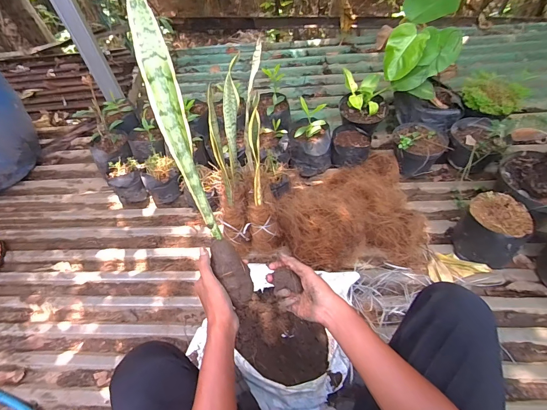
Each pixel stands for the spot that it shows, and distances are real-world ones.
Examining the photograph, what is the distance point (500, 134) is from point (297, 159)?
0.647 metres

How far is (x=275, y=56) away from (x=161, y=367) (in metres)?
1.542

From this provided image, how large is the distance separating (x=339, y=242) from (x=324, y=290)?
387mm

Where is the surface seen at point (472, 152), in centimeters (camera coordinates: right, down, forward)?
(59.5, -15.9, 100.7)

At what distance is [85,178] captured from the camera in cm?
123.2

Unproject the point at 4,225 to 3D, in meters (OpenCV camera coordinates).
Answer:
(-0.969, 0.075, 1.110)

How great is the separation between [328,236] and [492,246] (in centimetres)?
41.2

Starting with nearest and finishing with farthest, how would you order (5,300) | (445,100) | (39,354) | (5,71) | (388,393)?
(388,393), (39,354), (5,300), (445,100), (5,71)

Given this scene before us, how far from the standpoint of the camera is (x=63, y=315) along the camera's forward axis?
0.931 m

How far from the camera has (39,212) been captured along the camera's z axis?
3.747 feet

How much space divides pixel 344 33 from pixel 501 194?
1126 millimetres

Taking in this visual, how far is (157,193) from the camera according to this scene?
1.139m

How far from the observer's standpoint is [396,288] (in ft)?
3.094

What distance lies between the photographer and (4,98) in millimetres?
1103

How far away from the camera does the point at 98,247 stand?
1060mm

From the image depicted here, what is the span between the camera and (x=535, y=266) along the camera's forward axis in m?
0.915

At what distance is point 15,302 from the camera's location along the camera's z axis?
94.8 cm

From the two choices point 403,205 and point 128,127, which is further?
point 128,127

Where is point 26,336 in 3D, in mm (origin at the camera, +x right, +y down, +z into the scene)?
(-710, 378, 891)

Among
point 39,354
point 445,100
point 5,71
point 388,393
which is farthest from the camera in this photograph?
point 5,71

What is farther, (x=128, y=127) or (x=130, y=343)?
(x=128, y=127)

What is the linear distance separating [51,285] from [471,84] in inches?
59.07
